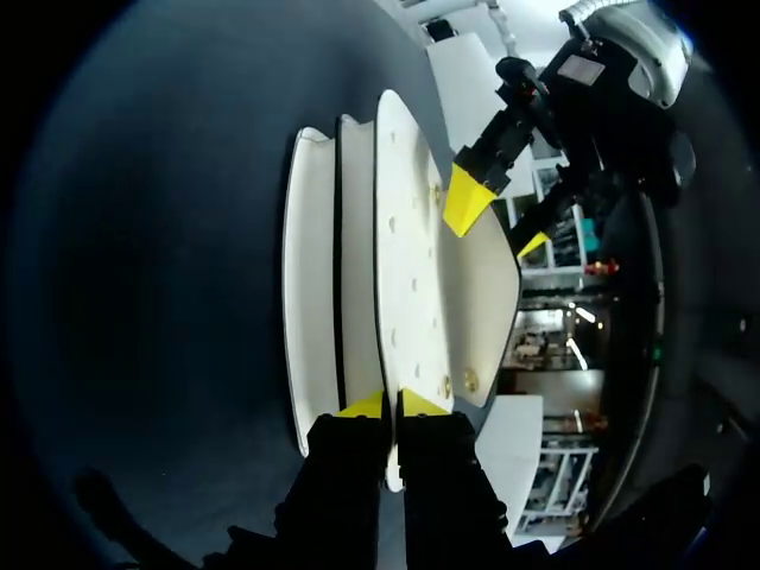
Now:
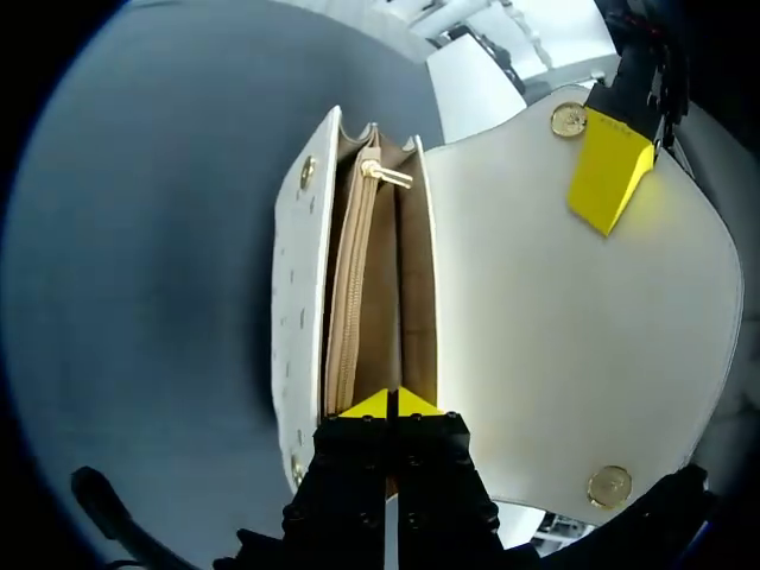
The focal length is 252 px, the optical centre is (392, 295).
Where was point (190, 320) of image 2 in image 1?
[235, 293]
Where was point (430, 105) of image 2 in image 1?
[433, 90]
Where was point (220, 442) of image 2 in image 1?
[284, 471]
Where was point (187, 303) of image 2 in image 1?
[229, 266]
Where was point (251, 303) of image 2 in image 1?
hidden
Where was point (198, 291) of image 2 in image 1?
[248, 248]
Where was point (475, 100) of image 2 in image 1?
[479, 93]
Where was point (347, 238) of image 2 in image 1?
moved
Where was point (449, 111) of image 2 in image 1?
[450, 99]
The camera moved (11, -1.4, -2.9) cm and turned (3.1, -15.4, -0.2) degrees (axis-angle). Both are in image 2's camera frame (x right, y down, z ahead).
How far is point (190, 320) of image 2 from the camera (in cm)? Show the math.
In image 1: (235, 293)
Lens distortion: too large to triangulate
Estimated depth ≈ 14.5 cm
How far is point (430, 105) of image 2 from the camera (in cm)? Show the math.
In image 1: (433, 90)
Lens distortion: too large to triangulate
Estimated depth ≈ 39.6 cm
